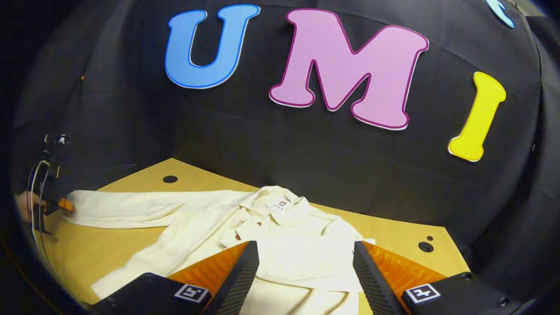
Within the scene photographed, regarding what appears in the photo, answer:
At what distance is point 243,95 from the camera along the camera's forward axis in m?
0.509

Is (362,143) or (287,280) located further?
(362,143)

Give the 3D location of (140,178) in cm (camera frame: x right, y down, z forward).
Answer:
(-49.1, 7.9, 56.8)

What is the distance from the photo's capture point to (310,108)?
47.4cm

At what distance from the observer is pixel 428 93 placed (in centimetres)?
36.5

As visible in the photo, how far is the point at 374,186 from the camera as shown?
0.526 metres

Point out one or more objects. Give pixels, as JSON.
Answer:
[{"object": "sleeve cuff", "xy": [76, 206]}]

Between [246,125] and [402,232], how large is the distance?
1.949 ft

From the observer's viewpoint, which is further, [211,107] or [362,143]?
[211,107]

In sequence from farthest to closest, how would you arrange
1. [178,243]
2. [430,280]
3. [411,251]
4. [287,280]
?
[411,251]
[178,243]
[287,280]
[430,280]

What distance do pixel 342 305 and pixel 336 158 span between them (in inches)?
16.01

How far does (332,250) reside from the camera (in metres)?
0.376

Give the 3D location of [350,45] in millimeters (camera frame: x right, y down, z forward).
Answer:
(152, -296, 373)

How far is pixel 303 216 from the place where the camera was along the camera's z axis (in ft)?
1.754

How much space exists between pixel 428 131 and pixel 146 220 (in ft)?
2.474

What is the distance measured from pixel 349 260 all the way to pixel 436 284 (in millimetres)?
349

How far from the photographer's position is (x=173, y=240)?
338 mm

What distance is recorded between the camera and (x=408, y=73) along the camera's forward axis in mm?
360
